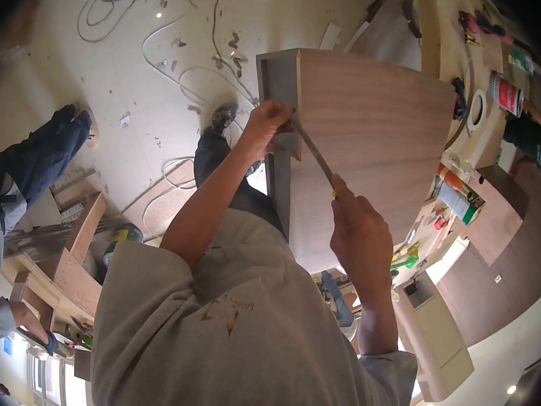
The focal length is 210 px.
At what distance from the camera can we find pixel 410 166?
1.707 ft

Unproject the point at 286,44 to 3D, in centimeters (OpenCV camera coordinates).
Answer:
(9.6, -87.3, 88.8)

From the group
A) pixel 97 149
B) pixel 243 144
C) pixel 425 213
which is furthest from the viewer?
pixel 97 149

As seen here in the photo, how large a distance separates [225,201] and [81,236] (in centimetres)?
109.2

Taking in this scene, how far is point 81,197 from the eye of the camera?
3.304 feet

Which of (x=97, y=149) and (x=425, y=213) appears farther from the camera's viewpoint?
(x=97, y=149)

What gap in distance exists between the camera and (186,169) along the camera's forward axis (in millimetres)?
1218

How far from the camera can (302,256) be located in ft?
2.060

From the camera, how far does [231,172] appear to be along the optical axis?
0.368m

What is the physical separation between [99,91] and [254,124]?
1.094m

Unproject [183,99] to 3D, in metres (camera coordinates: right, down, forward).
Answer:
(-0.465, -0.567, 0.955)

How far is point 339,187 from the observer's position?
0.289 metres

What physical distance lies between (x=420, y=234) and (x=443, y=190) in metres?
0.329

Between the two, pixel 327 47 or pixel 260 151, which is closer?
pixel 260 151

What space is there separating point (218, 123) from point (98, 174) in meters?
0.902

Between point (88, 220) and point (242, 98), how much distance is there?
119.1cm

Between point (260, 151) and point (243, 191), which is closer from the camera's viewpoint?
point (260, 151)

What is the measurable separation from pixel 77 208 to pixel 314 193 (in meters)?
1.617

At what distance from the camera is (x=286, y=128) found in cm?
42.5

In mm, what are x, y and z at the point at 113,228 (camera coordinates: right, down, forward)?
(-1201, 180, 1249)

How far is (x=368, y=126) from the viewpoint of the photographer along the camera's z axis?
41.3cm

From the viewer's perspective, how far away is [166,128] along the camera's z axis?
1.030 meters

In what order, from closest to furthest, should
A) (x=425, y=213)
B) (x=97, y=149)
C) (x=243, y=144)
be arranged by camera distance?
1. (x=243, y=144)
2. (x=425, y=213)
3. (x=97, y=149)
